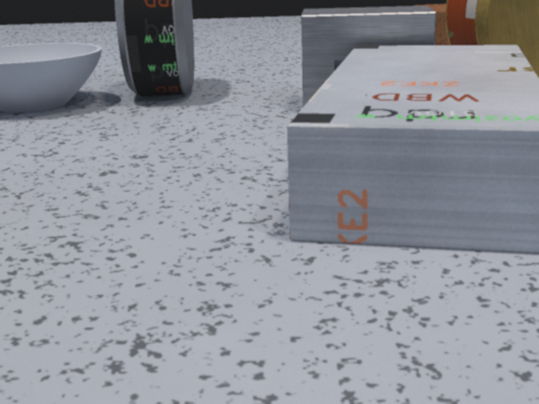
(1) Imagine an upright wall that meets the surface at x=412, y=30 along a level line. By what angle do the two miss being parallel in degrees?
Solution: 0
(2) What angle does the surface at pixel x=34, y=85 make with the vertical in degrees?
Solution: 38
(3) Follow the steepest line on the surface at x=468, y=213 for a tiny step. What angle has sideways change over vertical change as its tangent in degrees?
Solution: 0
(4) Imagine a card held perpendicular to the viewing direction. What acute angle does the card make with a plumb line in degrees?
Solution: 19
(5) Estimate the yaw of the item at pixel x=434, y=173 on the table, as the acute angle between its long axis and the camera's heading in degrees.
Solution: 13
